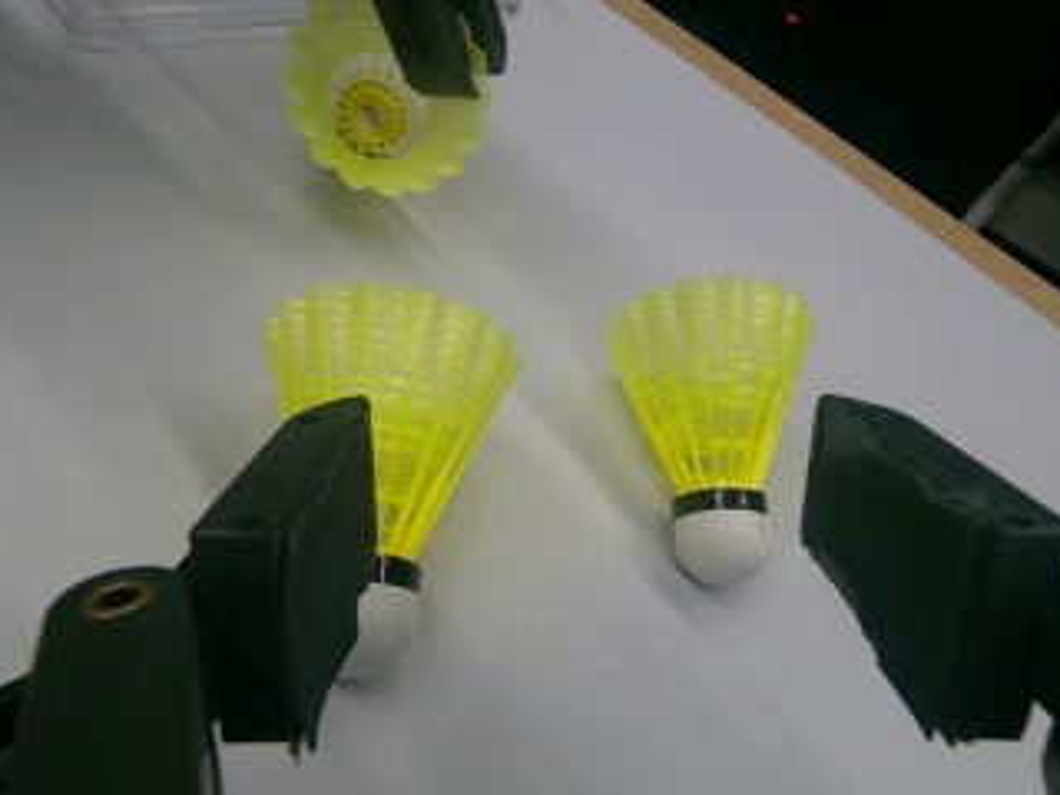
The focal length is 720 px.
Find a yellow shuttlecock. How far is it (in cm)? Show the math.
Position in the image: (707, 339)
Opposite edges: (672, 515), (720, 278)
Size in pixels = sqrt((720 - 672)^2 + (515 - 278)^2) = 242 px
Real size ≈ 6.8 cm
Distance = focal length * real size / size in pixels = 720 * 6.8 / 242 = 20.2 cm
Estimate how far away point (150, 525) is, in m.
0.17
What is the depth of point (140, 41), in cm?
30.1
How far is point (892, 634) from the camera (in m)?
0.08
